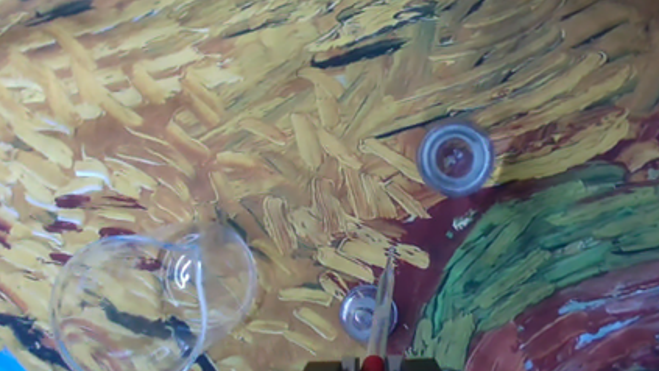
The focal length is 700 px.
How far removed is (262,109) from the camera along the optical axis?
47.0 cm

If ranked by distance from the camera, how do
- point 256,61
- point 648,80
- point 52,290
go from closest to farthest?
point 648,80 → point 256,61 → point 52,290

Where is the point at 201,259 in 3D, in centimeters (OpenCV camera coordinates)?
(-8.6, 5.0, 48.3)

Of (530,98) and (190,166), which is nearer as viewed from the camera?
(530,98)

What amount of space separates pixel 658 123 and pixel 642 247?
7.8cm

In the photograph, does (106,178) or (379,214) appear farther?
(106,178)

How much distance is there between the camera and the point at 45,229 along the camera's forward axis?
502 mm

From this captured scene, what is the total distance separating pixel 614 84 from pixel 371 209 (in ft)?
0.567

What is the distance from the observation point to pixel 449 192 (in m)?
0.388

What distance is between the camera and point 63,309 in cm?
50.1

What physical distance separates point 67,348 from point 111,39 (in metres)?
0.213

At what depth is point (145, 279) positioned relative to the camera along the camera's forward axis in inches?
19.32

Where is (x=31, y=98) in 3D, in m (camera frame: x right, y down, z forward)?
(-0.202, -0.059, 0.499)

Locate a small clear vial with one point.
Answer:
(365, 315)

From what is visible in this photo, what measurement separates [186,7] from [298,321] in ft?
0.727

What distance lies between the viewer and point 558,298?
1.448 feet

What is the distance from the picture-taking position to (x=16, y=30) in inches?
19.55

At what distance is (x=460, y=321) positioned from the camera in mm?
454

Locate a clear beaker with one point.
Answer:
(136, 310)
